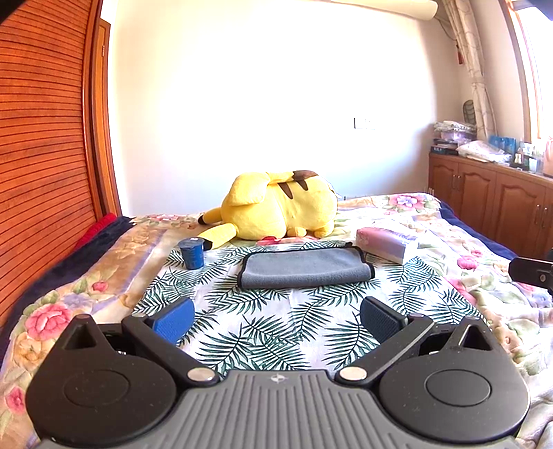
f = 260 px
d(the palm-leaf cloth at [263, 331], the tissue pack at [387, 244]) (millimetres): 376
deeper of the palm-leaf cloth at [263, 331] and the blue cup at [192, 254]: blue cup
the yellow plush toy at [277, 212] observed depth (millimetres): 790
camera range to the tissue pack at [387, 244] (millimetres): 590
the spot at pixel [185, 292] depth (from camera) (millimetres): 507
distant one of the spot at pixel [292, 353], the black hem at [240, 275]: black hem at [240, 275]
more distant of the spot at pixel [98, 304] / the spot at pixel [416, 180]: spot at pixel [416, 180]
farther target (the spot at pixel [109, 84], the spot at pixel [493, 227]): spot at pixel [109, 84]
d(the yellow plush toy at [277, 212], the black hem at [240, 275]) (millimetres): 317
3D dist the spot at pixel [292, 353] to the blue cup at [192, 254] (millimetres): 357
